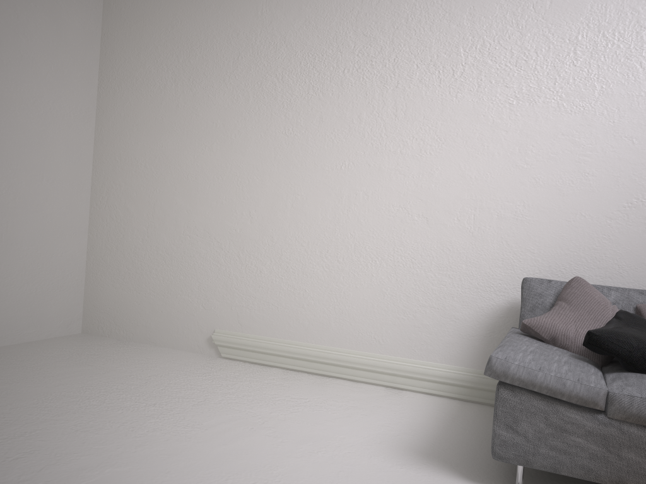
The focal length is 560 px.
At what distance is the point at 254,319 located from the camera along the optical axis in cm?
379

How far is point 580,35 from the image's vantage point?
3049 millimetres

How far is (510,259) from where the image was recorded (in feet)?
10.4

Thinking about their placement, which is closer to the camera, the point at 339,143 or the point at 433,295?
the point at 433,295

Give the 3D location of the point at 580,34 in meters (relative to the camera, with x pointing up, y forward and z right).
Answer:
(1.14, 3.05, 1.28)

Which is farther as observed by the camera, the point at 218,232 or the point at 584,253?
the point at 218,232

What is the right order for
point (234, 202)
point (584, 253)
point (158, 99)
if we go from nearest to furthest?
point (584, 253)
point (234, 202)
point (158, 99)

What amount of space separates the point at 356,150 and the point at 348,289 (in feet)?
2.88

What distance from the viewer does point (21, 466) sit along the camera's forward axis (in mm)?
2010

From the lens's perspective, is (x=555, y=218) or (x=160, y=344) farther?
(x=160, y=344)

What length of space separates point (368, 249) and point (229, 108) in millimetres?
1415

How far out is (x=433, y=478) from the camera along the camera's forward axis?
85.0 inches

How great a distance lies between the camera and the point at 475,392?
3213 millimetres

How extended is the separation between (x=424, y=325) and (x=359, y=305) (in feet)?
1.42

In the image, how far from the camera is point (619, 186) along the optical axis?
2968 millimetres

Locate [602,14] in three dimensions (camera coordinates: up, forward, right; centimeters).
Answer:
(123, 301, 138)

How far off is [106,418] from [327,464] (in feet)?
3.54

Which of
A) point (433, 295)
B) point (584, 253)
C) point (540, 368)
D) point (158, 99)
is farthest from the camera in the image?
point (158, 99)

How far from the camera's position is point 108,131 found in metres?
4.29

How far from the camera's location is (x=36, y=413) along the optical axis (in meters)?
2.56

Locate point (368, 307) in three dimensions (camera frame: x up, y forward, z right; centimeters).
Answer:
(-40, 348, 15)

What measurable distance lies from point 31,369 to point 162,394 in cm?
91

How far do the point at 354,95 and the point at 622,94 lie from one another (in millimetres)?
1531
